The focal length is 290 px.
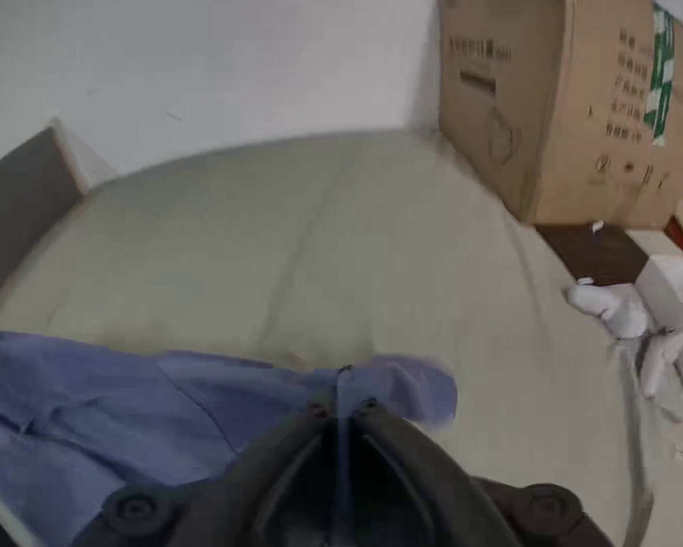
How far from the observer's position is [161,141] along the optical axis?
897 mm

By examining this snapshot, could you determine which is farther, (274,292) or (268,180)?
(268,180)

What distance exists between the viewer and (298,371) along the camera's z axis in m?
0.290

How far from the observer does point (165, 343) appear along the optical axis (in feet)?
1.115

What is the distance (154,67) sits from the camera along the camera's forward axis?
70.2 centimetres

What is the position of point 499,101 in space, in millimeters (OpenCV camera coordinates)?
(325, -352, 475)

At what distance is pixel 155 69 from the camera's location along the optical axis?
707mm

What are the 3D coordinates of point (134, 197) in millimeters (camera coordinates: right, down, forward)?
(-649, -236, 743)

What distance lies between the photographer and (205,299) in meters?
0.394

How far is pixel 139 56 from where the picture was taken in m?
0.659

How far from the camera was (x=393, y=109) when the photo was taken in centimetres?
87.4

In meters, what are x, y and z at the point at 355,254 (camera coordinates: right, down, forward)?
(0.021, -0.029, 0.442)

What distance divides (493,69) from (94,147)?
1.422 metres

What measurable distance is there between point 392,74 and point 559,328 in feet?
2.857

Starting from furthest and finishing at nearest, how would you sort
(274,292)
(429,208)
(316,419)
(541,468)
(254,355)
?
(429,208)
(274,292)
(254,355)
(541,468)
(316,419)

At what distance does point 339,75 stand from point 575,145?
0.727 m

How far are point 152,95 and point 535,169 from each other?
1169 millimetres

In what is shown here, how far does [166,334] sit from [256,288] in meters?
0.146

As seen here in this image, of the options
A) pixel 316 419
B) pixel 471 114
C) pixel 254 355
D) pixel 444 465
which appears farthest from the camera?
pixel 471 114

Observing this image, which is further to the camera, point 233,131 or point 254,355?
point 233,131

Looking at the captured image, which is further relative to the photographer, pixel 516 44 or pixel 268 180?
pixel 268 180

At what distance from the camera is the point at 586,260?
390mm

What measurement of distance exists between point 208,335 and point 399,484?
1.123 feet
